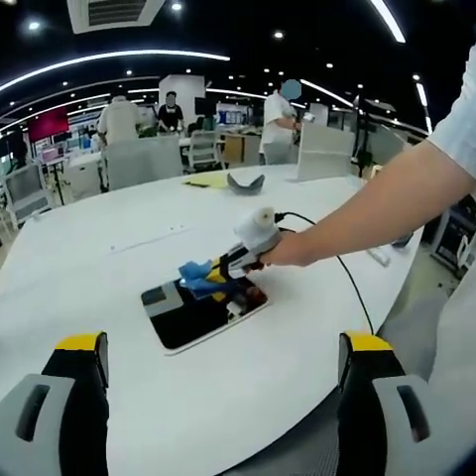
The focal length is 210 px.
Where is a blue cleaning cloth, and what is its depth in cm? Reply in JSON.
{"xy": [193, 273], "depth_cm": 44.8}
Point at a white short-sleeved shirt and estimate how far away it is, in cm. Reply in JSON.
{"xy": [278, 108], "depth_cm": 139.0}
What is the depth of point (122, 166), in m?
1.046
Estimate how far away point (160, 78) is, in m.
4.582
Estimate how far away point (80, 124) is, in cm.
454.2
